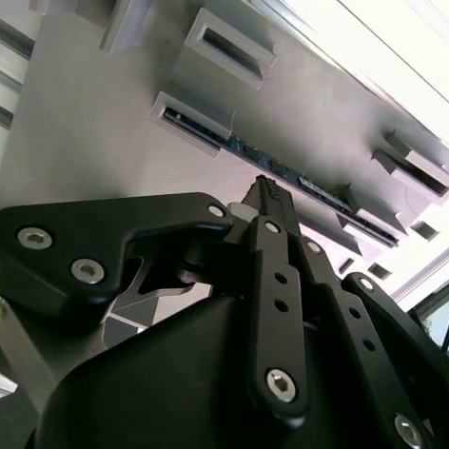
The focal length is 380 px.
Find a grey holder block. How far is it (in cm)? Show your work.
Location: (213, 38)
Edge pixels: (193, 25), (264, 71)
Size in the image = sqrt((264 - 193)^2 + (71 - 25)^2) = 85 px
True size: about 3.4 cm
Depth = focal length * true size / size in the image = 380 * 3.4 / 85 = 15.2 cm
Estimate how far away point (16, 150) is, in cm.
19.7
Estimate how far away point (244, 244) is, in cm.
11.7
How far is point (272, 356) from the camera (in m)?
0.071
